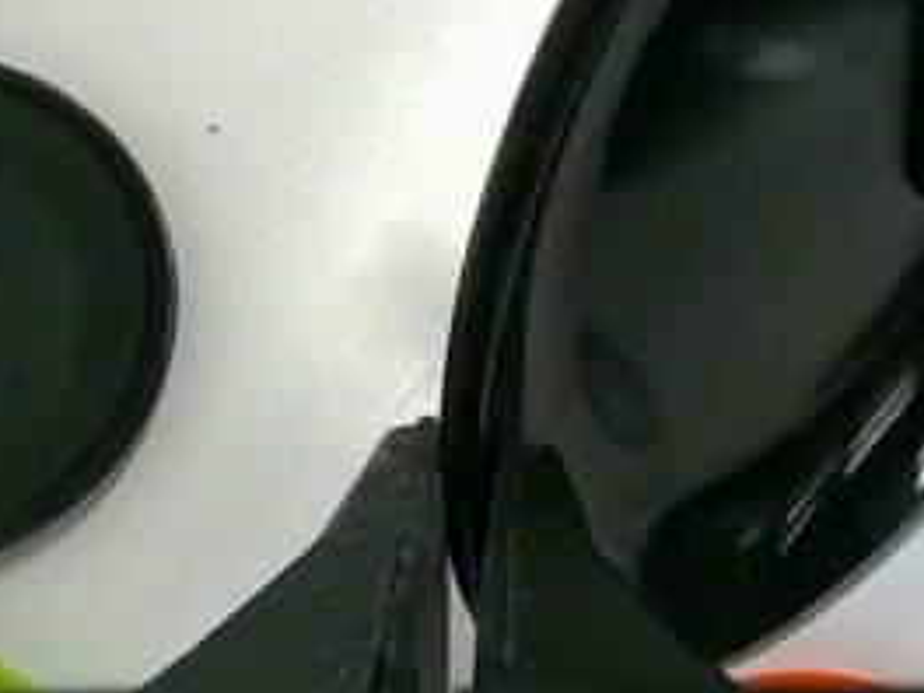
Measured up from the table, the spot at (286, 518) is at 0.0 centimetres.
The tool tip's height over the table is 26.8 centimetres.
